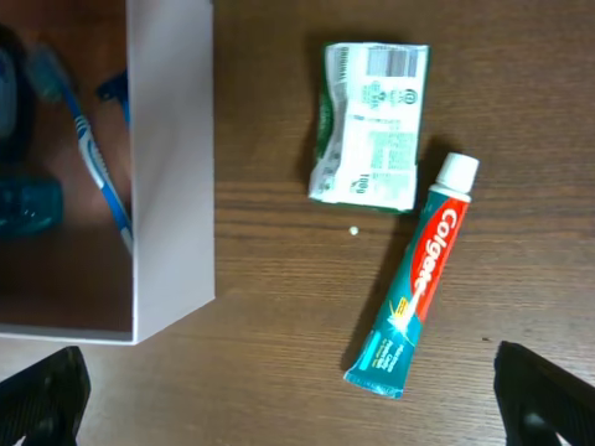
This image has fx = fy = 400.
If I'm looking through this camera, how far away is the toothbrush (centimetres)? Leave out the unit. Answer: 27.3
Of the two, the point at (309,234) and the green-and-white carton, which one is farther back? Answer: point at (309,234)
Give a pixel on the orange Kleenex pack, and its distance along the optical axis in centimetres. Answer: Orange Kleenex pack not found
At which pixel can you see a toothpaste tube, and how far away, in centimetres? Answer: (414,292), 22.6 centimeters
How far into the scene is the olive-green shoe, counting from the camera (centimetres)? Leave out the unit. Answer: Not in view
